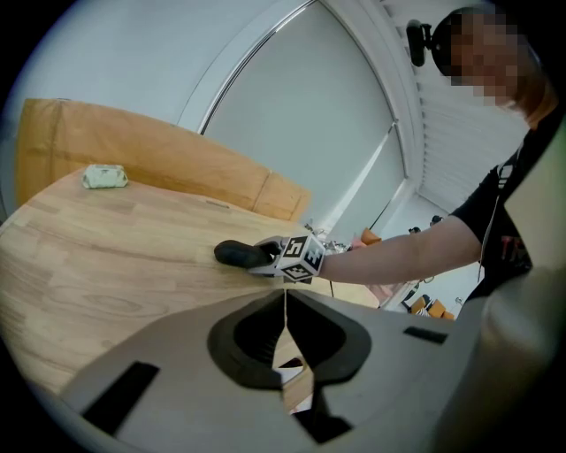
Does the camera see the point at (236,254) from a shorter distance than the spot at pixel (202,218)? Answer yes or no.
Yes.

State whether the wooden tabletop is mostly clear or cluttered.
The wooden tabletop is mostly clear.

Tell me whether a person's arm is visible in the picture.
Yes, a person's bare forearm is reaching in from the right.

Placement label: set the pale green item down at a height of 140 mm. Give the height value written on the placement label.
140 mm

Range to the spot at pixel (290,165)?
1061 millimetres.

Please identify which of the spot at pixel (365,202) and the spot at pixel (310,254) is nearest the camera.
The spot at pixel (310,254).

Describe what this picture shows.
A wide-angle view shows a light wooden table with a small pale green item on it, a person in a dark top reaching in from the right with a device marked by a black-and-white patterned cube, and gripper jaws in the foreground.

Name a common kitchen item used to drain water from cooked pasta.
A colander is commonly used to drain cooked pasta.

